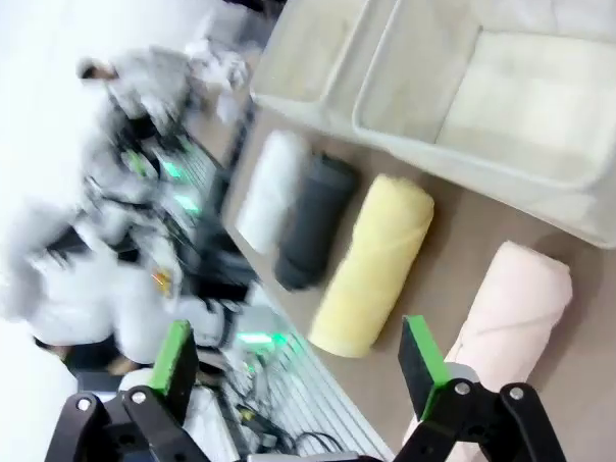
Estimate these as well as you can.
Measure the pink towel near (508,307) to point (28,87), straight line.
My estimate is 451.3 cm.
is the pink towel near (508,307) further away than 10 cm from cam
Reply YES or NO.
YES
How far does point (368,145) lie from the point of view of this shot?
The camera is 54.6 cm from point (368,145).
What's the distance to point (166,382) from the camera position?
The camera is 10.6 cm from point (166,382).
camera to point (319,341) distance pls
Roughly 43.6 cm from the viewpoint.
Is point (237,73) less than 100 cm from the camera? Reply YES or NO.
NO
